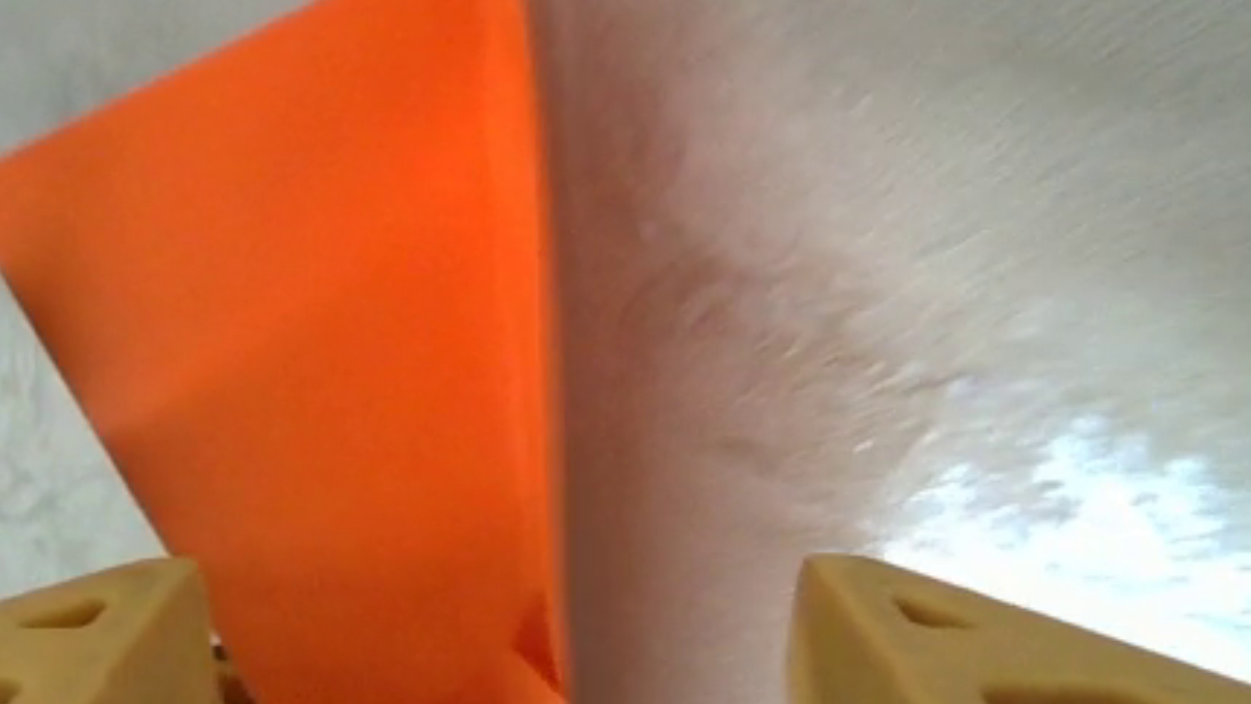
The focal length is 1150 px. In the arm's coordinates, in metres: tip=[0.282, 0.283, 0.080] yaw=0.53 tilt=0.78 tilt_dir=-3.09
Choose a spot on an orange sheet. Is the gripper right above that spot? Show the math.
Orange sheet: pixel (277, 263)
Spot straight below the gripper: (860, 409)
Gap right in the image ~ -0.065 m
Gap up in the image ~ 0.016 m
Image right, in the arm's axes = (cos(yaw), sin(yaw)) = (cos(0.53), sin(0.53)) = (0.863, 0.506)
Image up, in the arm's axes = (-sin(yaw), cos(yaw)) = (-0.506, 0.863)
Move = gap right * image right + gap up * image up = -0.065 * (0.863, 0.506) + 0.016 * (-0.506, 0.863) = (-0.064, -0.019) m
Target = tip + move = (0.282, 0.283) + (-0.064, -0.019) = (0.218, 0.264) m
Length of the move = sqrt((-0.064)**2 + (-0.019)**2) = 0.067 m
Lined up (within 0.02 m)? 0.067 >= 0.02, so no
